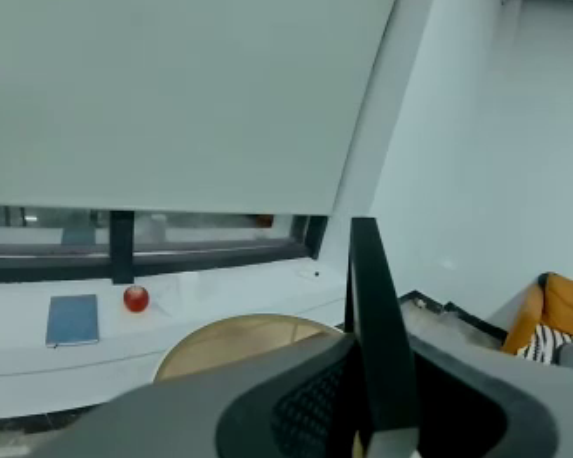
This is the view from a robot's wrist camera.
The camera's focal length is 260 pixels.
Please tell me the depth of point 457,246 as seen from the camera.
[a] 1167 mm [b] 1691 mm [c] 556 mm [d] 806 mm
Answer: b
Can you tell me which is farther away, point 192,77 or point 542,14?
[a] point 542,14 [b] point 192,77
Answer: a
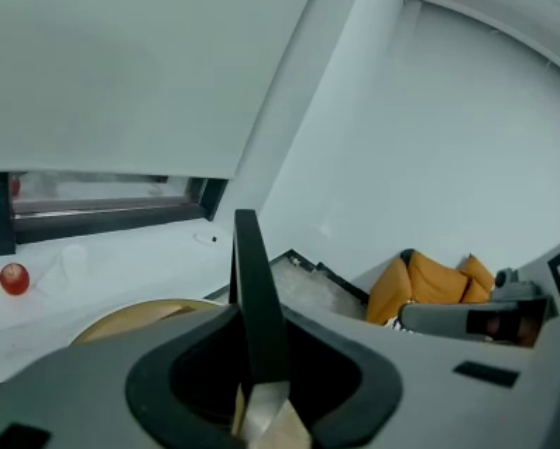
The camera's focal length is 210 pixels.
Please tell me the depth of point 282,360 as seen from the camera.
[a] 154 mm [b] 38 mm [c] 77 mm [d] 308 mm
Answer: c
Can you tell me which is farther away, point 443,235 or point 208,124?
[a] point 208,124 [b] point 443,235
Answer: b
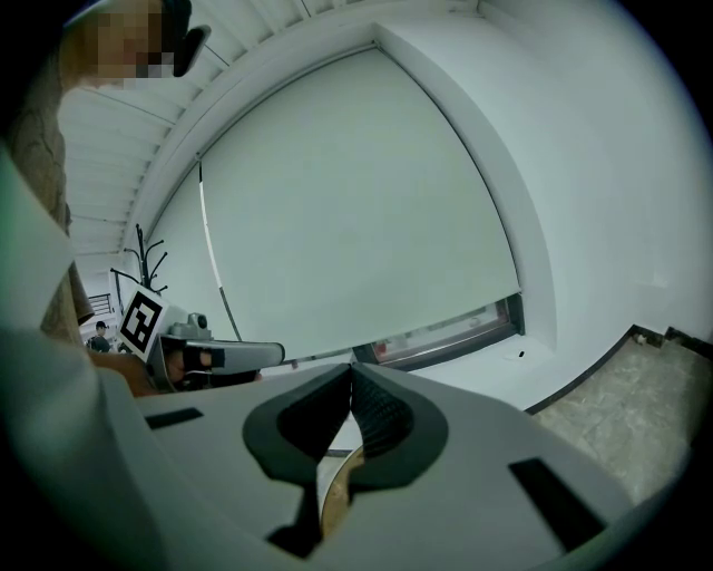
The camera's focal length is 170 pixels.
Please tell me the depth of point 390,298 as seen from the camera.
[a] 369 mm [b] 530 mm [c] 257 mm [d] 761 mm
Answer: d
Can you tell me which is farther away, point 397,360 or point 480,177?
[a] point 480,177 [b] point 397,360
Answer: b
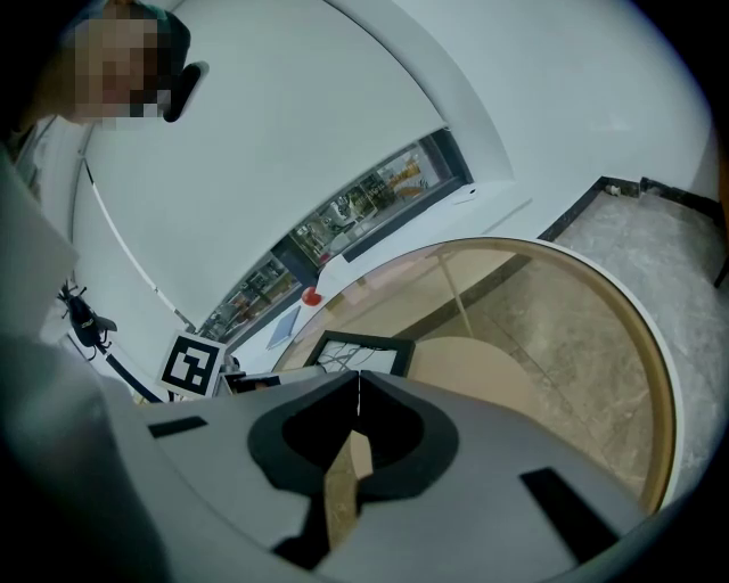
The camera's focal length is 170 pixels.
Please tell me the depth of point 329,221 as seen from the camera.
[a] 1027 mm [b] 1641 mm
Answer: a
